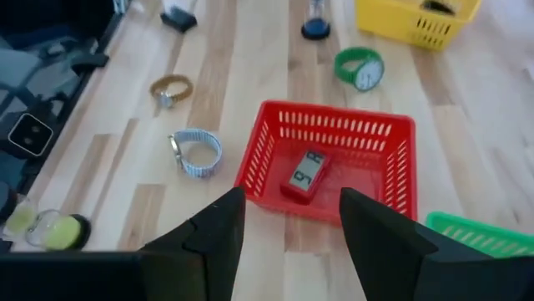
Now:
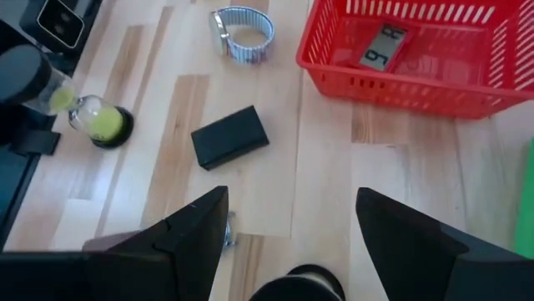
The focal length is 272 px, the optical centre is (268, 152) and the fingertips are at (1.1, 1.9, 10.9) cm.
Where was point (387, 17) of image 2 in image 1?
[311, 142]
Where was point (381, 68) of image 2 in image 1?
[306, 189]
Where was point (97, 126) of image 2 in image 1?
[54, 240]
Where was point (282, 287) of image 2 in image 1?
out of view
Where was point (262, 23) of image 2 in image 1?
[212, 143]
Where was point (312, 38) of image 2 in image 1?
[250, 162]
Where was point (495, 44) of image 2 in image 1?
[388, 169]
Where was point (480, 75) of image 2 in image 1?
[379, 194]
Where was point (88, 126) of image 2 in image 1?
[45, 241]
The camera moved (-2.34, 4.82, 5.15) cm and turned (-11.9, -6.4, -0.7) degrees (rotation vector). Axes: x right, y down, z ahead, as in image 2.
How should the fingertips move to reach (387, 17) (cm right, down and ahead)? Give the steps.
Same point in image 1: (311, 142)
Lens distortion: small
Without the rotation = (311, 142) rotated by (11.9, 6.4, 0.7) degrees = (345, 84)
Shift in y = 84 - 17 = 67 px
Pixels from centre = 84 - 152 = -68 px
Depth = (focal length * move down - pixels from centre * move ahead) / shift = (272 * 4.82 - (-68) * 5.15) / 67 = (1311.04 - (-350.2)) / 67 = 1661.24 / 67 = 24.8 cm
Right of the camera: about 11.0 cm
Down from the camera: about -12.5 cm
Offset = (right, down, depth) - fingertips = (11.0, -12.5, 24.8) - (1.1, 1.9, 10.9) = (9.9, -14.4, 13.9) cm
Between the fingers? no
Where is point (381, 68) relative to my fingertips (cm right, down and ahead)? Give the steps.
Same point in image 1: (306, 189)
Lens distortion: small
Without the rotation = (306, 189) rotated by (11.9, 6.4, 0.7) degrees = (337, 133)
Shift in y = 133 - 68 = 65 px
Pixels from centre = 133 - 152 = -19 px
Depth = (focal length * move down - pixels from centre * move ahead) / shift = (272 * 4.82 - (-19) * 5.15) / 65 = (1311.04 - (-97.85)) / 65 = 1408.89 / 65 = 21.7 cm
Right of the camera = (x - centre x) * depth / focal length = (381 - 268) * 21.7 / 272 = 9.0 cm
Down from the camera = (y - centre y) * depth / focal length = (68 - 152) * 21.7 / 272 = -6.7 cm
Offset = (right, down, depth) - fingertips = (9.0, -6.7, 21.7) - (1.1, 1.9, 10.9) = (7.9, -8.6, 10.8) cm
Between the fingers? no
